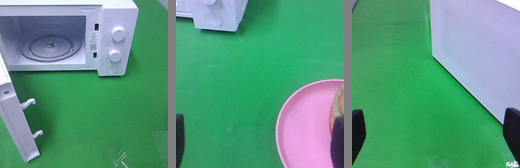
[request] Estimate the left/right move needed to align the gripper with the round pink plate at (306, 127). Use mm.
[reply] right: 75
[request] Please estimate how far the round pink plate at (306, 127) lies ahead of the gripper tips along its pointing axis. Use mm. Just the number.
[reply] 226
